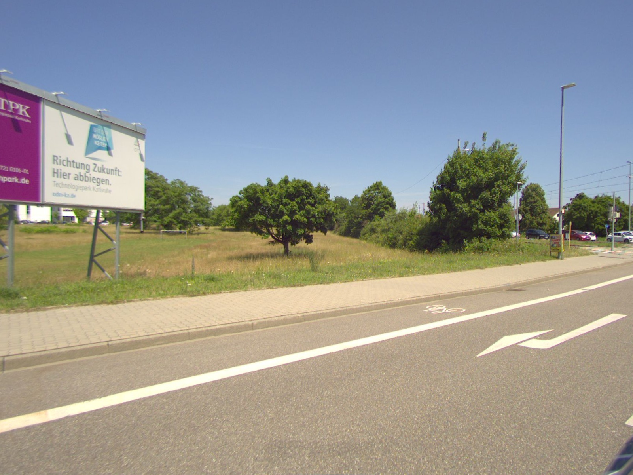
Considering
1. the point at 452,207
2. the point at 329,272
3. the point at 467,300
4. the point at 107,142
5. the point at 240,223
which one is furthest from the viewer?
the point at 452,207

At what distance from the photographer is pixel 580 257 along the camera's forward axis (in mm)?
19877

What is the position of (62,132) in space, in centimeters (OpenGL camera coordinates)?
(-978, 389, -1566)

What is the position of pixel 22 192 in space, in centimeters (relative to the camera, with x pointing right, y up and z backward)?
(-1016, 149, -1415)

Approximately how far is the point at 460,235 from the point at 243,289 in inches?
1288

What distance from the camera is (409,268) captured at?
13451 millimetres

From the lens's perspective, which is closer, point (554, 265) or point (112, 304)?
point (112, 304)

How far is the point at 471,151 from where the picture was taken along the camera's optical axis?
131ft

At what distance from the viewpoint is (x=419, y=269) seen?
43.7 feet

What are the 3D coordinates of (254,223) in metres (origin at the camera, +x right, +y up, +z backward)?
(-5.32, 1.19, -34.70)

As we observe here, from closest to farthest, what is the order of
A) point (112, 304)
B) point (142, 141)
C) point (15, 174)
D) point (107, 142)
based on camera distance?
point (112, 304) → point (15, 174) → point (107, 142) → point (142, 141)

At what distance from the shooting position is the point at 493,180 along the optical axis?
34615 mm

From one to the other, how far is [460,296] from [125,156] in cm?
1651

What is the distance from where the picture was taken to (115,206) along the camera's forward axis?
728 inches

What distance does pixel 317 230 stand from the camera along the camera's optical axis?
34809 millimetres

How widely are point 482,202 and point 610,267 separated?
59.3 feet

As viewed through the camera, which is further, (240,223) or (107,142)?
(240,223)

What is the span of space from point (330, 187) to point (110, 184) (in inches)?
731

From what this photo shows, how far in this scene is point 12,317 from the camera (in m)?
6.15

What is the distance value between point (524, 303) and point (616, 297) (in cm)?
270

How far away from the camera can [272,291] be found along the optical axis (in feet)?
29.3

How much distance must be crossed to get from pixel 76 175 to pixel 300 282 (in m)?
11.7

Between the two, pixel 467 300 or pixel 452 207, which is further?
pixel 452 207
